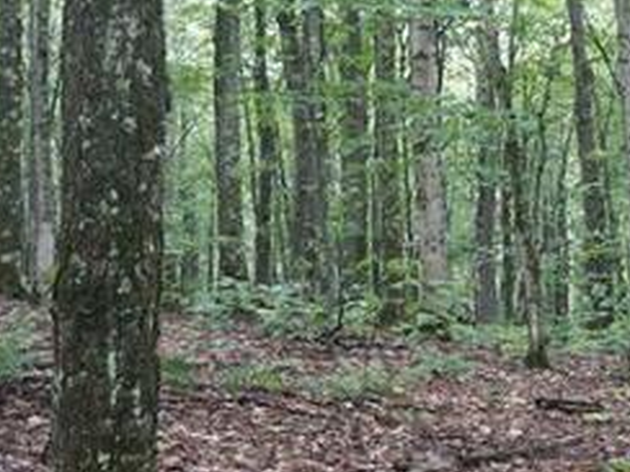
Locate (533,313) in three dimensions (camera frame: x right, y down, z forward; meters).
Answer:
(2.46, 0.88, 13.38)

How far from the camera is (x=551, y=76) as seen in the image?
1870 cm

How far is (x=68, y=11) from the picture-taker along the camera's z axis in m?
4.90

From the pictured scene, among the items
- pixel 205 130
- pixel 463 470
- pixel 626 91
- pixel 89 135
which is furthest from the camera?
pixel 205 130

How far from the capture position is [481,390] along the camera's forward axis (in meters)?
11.5

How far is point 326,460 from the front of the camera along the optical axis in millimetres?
8399

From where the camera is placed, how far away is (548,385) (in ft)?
39.8

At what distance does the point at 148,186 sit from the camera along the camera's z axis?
4.88 m

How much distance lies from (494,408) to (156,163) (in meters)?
6.33

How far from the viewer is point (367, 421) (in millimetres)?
9591

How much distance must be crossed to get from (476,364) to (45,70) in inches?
379

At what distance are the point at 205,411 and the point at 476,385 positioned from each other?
3.43 meters

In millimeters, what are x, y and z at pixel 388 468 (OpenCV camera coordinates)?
(507, 1577, 8188)

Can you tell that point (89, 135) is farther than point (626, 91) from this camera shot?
No

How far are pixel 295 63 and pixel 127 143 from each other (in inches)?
591

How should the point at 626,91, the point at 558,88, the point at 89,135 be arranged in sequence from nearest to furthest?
the point at 89,135
the point at 626,91
the point at 558,88

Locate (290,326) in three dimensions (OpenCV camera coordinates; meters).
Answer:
(-0.26, 1.05, 14.25)

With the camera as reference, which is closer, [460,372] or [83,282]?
[83,282]

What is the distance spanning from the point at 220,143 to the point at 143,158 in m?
14.5

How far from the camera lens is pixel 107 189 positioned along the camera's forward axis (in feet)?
15.8

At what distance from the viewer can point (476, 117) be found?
43.1 ft

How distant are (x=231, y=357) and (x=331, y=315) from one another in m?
2.69
